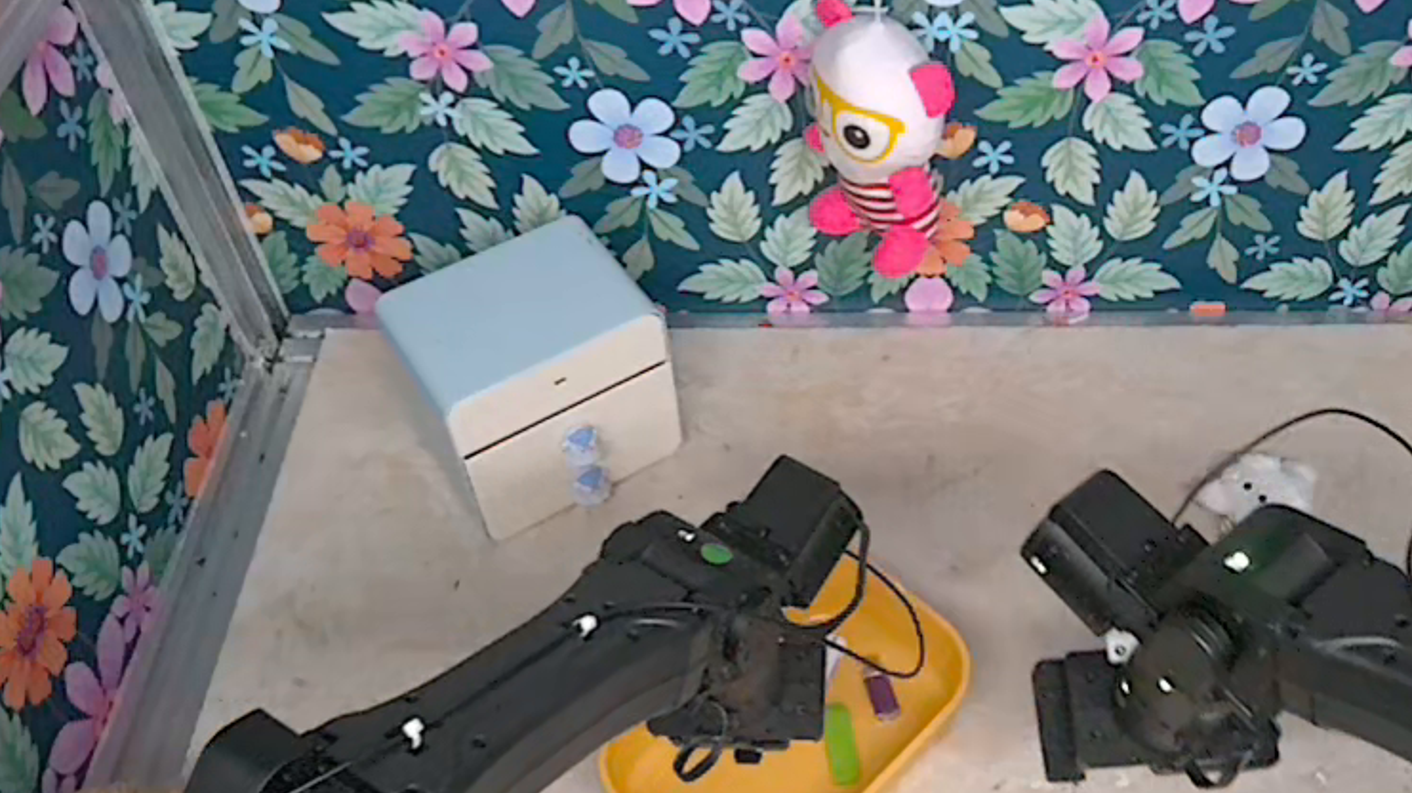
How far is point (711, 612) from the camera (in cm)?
62.3
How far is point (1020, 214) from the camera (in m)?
1.185
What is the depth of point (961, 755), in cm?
96.6
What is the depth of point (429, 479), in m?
1.119
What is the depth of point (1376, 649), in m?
0.552
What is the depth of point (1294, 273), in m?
1.235
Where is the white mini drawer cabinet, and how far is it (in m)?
(524, 340), 1.002 m
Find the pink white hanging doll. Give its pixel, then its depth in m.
(885, 130), 0.990 m
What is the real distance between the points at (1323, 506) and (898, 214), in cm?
40.2
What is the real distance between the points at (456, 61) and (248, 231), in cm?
26.9
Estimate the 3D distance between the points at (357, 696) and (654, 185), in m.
0.469
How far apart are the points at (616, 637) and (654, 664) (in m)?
0.022
